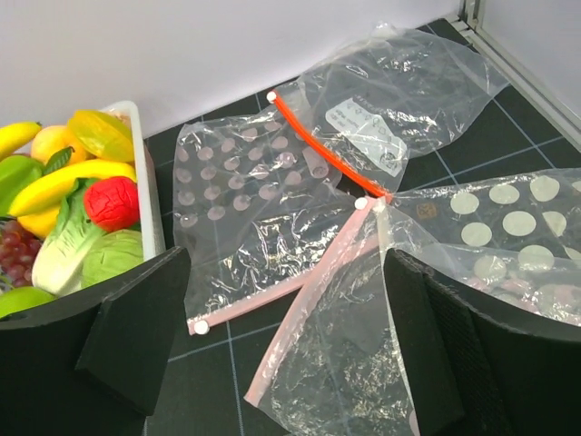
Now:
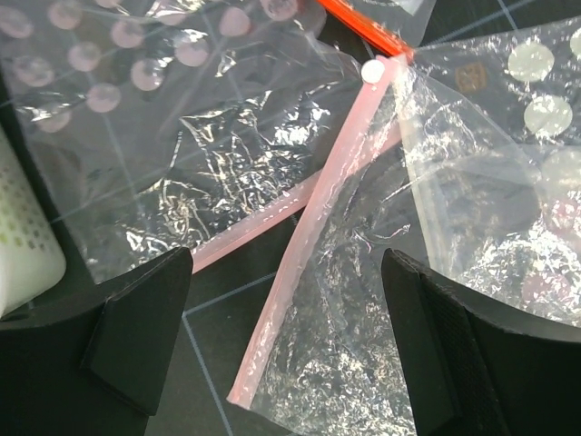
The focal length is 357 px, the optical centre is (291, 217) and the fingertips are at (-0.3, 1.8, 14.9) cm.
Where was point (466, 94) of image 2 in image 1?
[422, 220]
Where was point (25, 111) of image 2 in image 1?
[177, 215]
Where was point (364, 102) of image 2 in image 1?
[354, 219]
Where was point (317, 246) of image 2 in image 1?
[318, 303]
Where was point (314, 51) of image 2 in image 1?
[332, 193]
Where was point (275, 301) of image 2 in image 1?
[284, 329]
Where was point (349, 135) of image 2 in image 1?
[344, 236]
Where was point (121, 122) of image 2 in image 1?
[222, 225]
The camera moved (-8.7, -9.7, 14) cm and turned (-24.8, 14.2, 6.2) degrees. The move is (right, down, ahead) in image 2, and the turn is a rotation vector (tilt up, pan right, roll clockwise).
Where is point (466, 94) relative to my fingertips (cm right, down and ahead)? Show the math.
Match in image 1: (422, 220)
Lens distortion: small
Corrected for the turn = (422, 220) rotated by (24.8, -14.2, -6.2) degrees = (326, 49)
Shift in x = 326 − 466 = -140 px
Pixels from centre = 326 − 291 = 35 px
Depth = (focal length × move right − pixels from centre × move ahead) ÷ shift = (357 × (-8.7) − 35 × 14) ÷ (-140) = (-3105.9 − 490) ÷ (-140) = -3595.9 ÷ (-140) = 25.7 cm
Right of the camera = (x − centre x) × depth ÷ focal length = (466 − 291) × 25.7 ÷ 357 = 12.6 cm
Down from the camera = (y − centre y) × depth ÷ focal length = (94 − 217) × 25.7 ÷ 357 = -8.9 cm
Offset = (right, down, depth) − fingertips = (12.6, -8.9, 25.7) − (-0.3, 1.8, 14.9) = (12.9, -10.7, 10.8) cm
Between the fingers? no
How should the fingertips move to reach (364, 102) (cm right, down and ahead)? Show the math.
Match in image 1: (354, 219)
Lens distortion: small
Corrected for the turn = (354, 219) rotated by (24.8, -14.2, -6.2) degrees = (256, 52)
Shift in x = 256 − 364 = -108 px
Pixels from centre = 256 − 291 = -35 px
Depth = (focal length × move right − pixels from centre × move ahead) ÷ shift = (357 × (-8.7) − (-35) × 14) ÷ (-108) = (-3105.9 − (-490)) ÷ (-108) = -2615.9 ÷ (-108) = 24.2 cm
Right of the camera = (x − centre x) × depth ÷ focal length = (364 − 291) × 24.2 ÷ 357 = 4.9 cm
Down from the camera = (y − centre y) × depth ÷ focal length = (102 − 217) × 24.2 ÷ 357 = -7.8 cm
Offset = (right, down, depth) − fingertips = (4.9, -7.8, 24.2) − (-0.3, 1.8, 14.9) = (5.2, -9.6, 9.3) cm
Between the fingers? no
